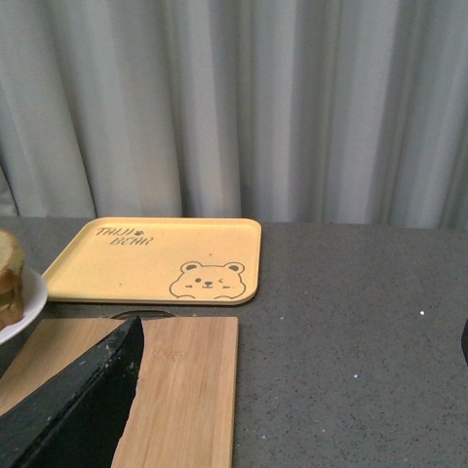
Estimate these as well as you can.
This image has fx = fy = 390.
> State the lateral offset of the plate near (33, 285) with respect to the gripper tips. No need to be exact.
left 26 centimeters
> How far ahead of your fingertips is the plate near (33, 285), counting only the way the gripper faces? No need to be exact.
roughly 26 centimeters
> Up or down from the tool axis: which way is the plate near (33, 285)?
down
